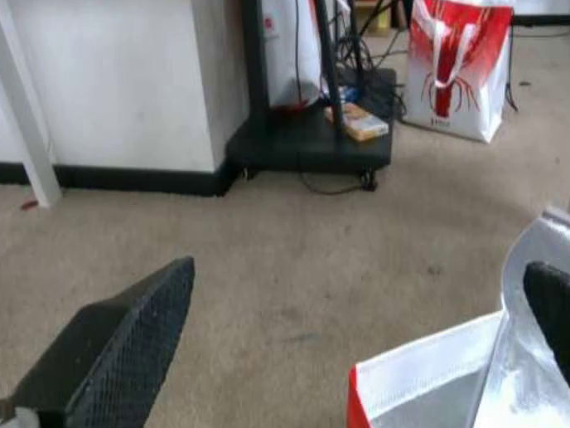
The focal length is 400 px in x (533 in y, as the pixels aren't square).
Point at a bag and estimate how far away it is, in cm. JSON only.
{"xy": [458, 57], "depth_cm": 112.9}
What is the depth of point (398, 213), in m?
0.914
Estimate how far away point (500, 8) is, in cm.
106.5
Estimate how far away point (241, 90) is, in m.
1.100
